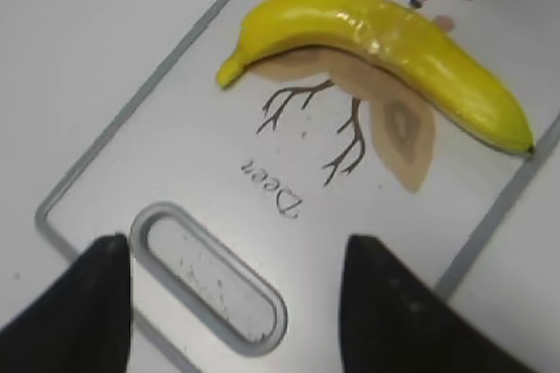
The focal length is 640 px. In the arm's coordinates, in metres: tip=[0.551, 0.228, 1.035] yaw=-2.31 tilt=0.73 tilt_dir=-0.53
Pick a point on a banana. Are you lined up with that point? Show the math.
Banana: at (359, 23)
Where the gripper would land, going straight down: (311, 330)
Error right in the picture ≈ 0.035 m
Error up in the picture ≈ 0.169 m
Picture right, in the arm's axes = (cos(yaw), sin(yaw)) = (cos(-2.31), sin(-2.31)) = (-0.674, -0.739)
Picture up, in the arm's axes = (-sin(yaw), cos(yaw)) = (0.739, -0.674)
Move = error right × picture right + error up × picture up = 0.035 × (-0.674, -0.739) + 0.169 × (0.739, -0.674) = (0.101, -0.140) m
New position = tip + move = (0.551, 0.228) + (0.101, -0.140) = (0.652, 0.088) m
Length of the move = √(0.101² + (-0.140)²) = 0.173 m
Lined up (within 0.02 m)? 0.173 ≥ 0.02, so no
